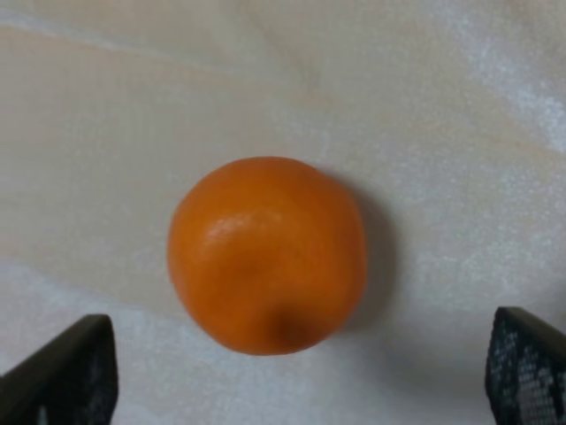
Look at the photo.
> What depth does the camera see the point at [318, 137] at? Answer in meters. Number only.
0.230
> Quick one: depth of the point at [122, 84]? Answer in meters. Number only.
0.228
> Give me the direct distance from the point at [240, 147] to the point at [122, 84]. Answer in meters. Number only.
0.056
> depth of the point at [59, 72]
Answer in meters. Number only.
0.228
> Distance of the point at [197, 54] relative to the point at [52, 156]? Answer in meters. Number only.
0.077
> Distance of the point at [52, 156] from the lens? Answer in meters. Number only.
0.235
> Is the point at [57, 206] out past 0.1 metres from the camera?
yes
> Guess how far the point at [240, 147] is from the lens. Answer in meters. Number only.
0.232
